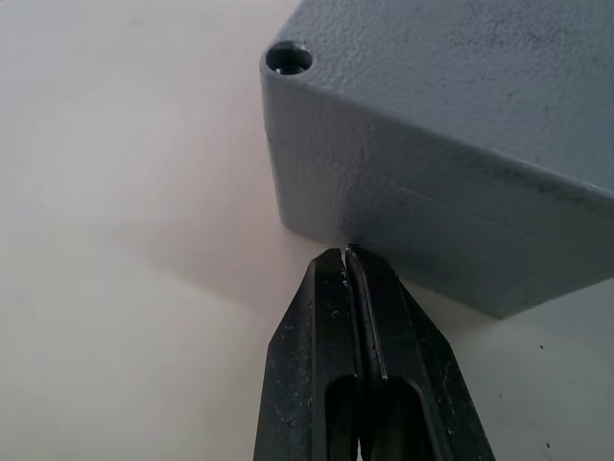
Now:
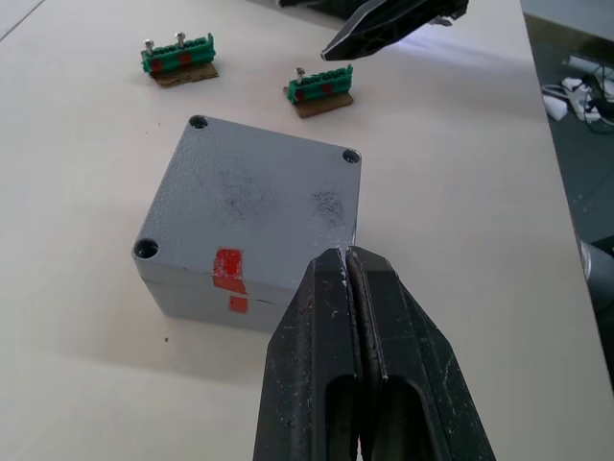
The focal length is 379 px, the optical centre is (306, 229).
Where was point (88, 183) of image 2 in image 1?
[247, 17]
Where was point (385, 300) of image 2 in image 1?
on the gripper
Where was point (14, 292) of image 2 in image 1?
[149, 129]
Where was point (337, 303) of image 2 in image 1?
on the gripper
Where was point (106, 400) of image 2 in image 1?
[249, 287]
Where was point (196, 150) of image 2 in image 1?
out of view
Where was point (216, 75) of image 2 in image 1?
out of view
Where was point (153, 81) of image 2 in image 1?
out of view
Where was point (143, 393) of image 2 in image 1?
hidden
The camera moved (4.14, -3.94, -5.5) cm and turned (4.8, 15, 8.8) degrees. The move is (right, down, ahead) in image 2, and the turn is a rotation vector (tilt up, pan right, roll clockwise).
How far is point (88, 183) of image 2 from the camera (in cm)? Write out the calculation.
Match in image 1: (247, 17)
Lens distortion: small
Corrected for the turn = (247, 17) rotated by (-4.8, -15, -8.8) degrees = (112, 60)
Disparity in y = 60 - 183 = -123 px
Pixels from centre = 60 - 229 = -169 px
Depth = (focal length × move down - pixels from centre × move ahead) / disparity = (379 × (-3.94) - (-169) × (-5.5)) / (-123) = (-1493.26 - 929.5) / (-123) = -2422.76 / (-123) = 19.7 cm
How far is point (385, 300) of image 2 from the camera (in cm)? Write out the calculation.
Match in image 1: it moves with the camera, so can't triangulate
Estimated depth ≈ 7.1 cm
